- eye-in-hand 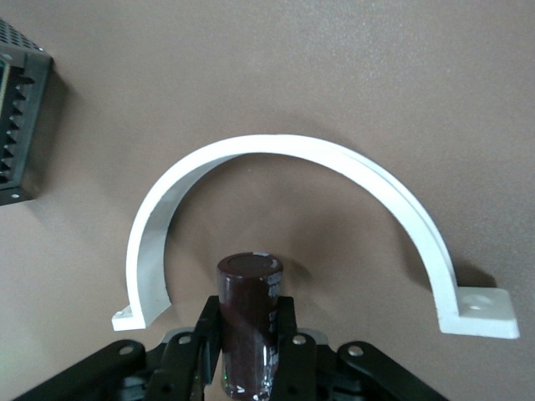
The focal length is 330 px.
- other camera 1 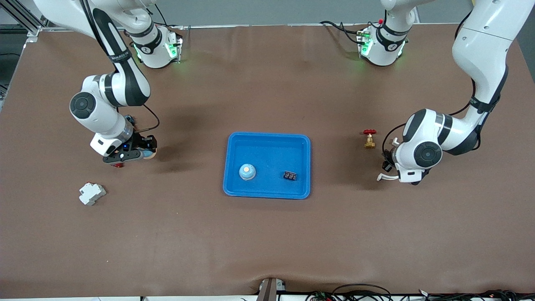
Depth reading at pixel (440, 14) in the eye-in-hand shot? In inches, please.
4.8 inches
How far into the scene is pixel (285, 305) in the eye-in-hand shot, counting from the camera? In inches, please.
5.9 inches
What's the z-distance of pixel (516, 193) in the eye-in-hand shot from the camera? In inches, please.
5.0 inches
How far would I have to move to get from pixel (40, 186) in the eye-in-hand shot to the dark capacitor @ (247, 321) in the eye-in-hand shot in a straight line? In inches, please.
6.9 inches
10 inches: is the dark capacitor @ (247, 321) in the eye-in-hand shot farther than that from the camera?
No
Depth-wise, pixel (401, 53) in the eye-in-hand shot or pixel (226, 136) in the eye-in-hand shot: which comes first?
Pixel (401, 53) in the eye-in-hand shot
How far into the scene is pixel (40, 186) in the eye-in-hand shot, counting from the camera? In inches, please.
8.5 inches
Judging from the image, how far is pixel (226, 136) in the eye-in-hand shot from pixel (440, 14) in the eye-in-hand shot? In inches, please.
4.0 inches
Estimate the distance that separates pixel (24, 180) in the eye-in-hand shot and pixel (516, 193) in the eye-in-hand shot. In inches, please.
11.0 inches
